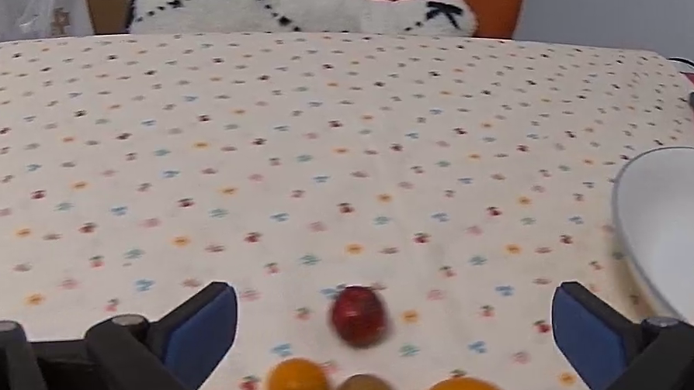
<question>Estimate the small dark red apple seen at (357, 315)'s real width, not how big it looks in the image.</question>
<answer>About 2.4 cm</answer>
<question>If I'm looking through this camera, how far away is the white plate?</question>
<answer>About 34.3 cm</answer>
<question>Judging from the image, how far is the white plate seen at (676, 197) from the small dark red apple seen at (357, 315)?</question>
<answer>About 22.8 cm</answer>
